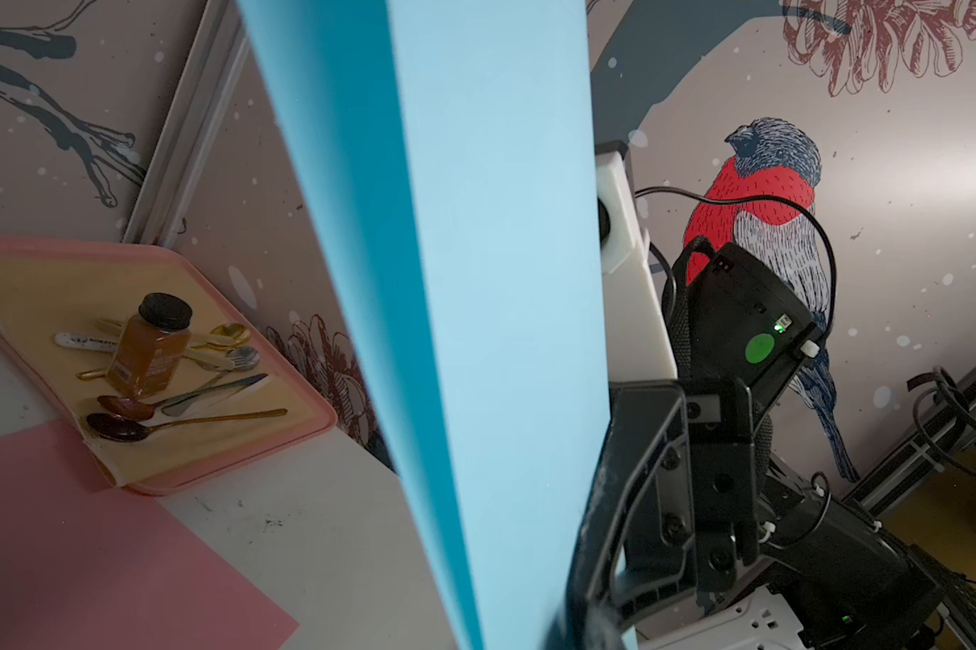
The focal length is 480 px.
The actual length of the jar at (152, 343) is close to 113mm.
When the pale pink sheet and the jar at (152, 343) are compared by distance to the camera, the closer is the pale pink sheet.
